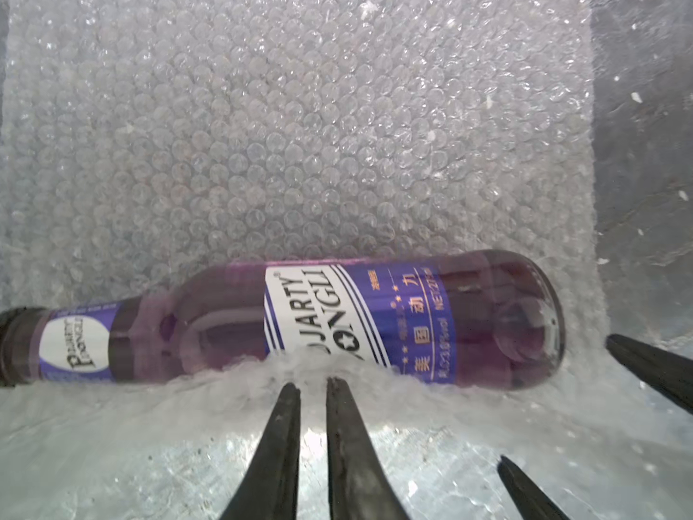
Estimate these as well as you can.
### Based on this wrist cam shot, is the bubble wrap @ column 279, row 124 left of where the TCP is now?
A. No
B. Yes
B. Yes

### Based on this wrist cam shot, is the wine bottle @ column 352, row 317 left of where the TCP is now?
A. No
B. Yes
A. No

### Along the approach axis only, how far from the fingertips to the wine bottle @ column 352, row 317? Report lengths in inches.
0.6in

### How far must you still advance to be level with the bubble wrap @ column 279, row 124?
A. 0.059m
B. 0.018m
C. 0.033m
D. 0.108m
D. 0.108m

